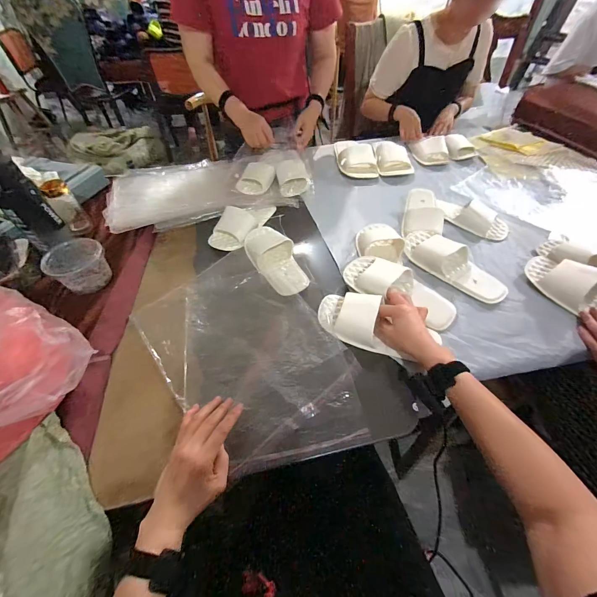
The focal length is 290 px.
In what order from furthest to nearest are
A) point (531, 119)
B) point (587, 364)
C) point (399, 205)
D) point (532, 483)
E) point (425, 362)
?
point (531, 119) → point (399, 205) → point (587, 364) → point (425, 362) → point (532, 483)

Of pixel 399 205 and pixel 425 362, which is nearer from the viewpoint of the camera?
pixel 425 362

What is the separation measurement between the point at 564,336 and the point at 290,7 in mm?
988

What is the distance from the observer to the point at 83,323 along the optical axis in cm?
57.1

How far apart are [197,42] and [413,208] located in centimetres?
73.5

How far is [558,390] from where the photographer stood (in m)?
0.58

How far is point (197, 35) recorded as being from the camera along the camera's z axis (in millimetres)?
772

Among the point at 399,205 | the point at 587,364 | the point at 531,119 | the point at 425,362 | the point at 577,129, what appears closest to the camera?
the point at 425,362

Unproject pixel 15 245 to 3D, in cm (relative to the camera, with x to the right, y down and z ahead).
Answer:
(-61.5, -11.4, 63.0)

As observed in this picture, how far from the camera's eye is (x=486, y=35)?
3.155 feet

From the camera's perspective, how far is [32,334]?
41.1 cm

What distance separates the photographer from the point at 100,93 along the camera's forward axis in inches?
81.68

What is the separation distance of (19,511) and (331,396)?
0.43m

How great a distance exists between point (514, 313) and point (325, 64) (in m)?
0.89

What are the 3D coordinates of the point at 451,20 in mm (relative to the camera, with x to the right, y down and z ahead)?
(471, -856, 892)

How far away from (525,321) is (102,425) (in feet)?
2.48

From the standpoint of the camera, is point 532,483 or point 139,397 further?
point 139,397

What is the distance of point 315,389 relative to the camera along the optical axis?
1.587 feet

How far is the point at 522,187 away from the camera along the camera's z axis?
81.6cm

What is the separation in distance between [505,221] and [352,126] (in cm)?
97.7

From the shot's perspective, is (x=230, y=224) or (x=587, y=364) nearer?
(x=587, y=364)

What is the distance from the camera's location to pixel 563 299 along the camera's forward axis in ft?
1.88

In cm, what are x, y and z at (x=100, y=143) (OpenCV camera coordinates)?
(-140.6, -110.2, 206.5)
